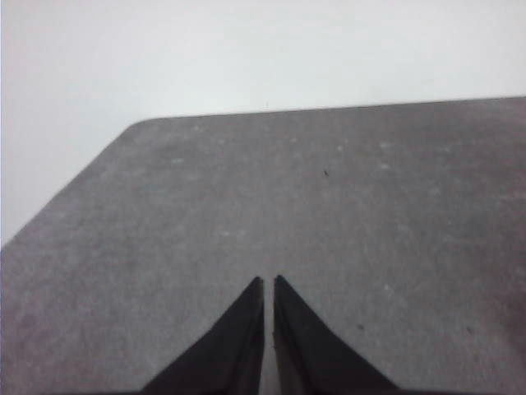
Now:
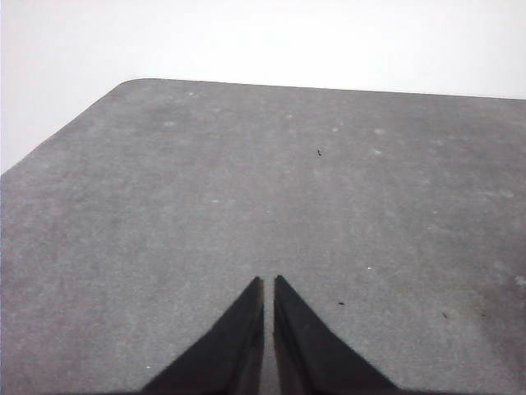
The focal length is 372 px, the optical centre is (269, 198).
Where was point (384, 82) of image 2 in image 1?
[384, 96]
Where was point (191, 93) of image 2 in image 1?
[196, 128]
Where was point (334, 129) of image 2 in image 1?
[340, 148]
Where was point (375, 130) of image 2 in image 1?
[380, 144]
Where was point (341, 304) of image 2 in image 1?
[361, 327]
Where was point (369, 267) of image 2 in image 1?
[386, 286]
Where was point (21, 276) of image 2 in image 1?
[44, 328]
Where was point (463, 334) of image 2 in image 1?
[490, 348]
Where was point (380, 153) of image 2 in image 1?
[387, 167]
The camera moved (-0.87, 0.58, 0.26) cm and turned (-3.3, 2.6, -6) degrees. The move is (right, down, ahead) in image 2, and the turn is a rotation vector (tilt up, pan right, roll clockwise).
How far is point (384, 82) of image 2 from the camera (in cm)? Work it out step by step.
In image 1: (384, 96)
Lens distortion: small
With the camera's turn undone = (384, 96) rotated by (3.3, -2.6, 6) degrees = (379, 86)
Shift in x = 379 - 384 = -5 px, too small to triangulate
Estimated depth ≈ 69.6 cm
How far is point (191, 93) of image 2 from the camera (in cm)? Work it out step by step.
In image 1: (196, 128)
Lens distortion: small
With the camera's turn undone = (196, 128) rotated by (3.3, -2.6, 6) degrees = (186, 96)
Shift in x = 186 - 191 = -5 px, too small to triangulate
Estimated depth ≈ 65.1 cm
